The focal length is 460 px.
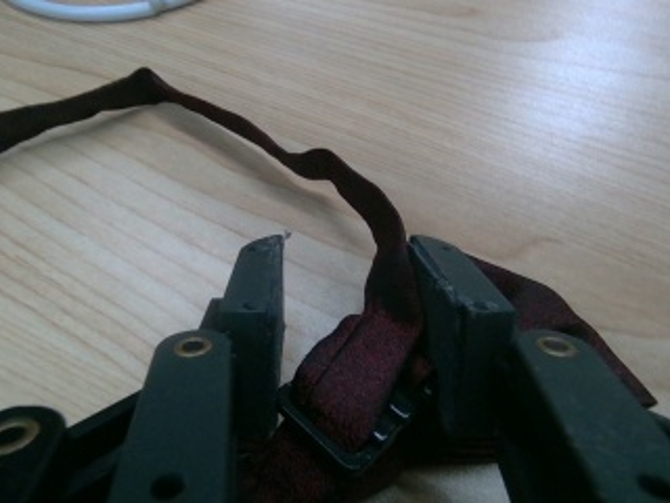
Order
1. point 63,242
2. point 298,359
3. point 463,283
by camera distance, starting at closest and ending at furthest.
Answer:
point 463,283 < point 298,359 < point 63,242

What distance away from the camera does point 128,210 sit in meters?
0.134

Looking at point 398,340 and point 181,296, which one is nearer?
point 398,340

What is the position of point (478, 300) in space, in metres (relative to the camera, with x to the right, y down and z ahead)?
(0.023, 0.008, 0.075)

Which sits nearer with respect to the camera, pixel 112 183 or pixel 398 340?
pixel 398 340

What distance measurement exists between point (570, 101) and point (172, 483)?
0.168 m

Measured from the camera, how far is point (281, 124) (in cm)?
15.2

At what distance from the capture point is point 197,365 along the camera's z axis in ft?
0.207

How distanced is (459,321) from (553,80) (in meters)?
0.129

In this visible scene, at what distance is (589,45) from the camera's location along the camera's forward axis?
0.175 metres

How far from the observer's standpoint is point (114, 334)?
11.5 cm

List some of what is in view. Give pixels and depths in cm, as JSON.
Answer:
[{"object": "strap", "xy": [3, 130], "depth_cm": 14.4}, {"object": "black clasp", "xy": [350, 457], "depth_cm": 7.7}]

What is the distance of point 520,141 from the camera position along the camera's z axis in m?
0.150

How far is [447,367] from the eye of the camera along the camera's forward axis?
7.9 centimetres

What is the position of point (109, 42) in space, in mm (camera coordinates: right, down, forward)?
(-88, -81, 172)

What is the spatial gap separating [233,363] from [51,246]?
3.66 inches

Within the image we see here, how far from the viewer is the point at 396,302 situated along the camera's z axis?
0.093m

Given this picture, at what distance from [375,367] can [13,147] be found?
0.142m
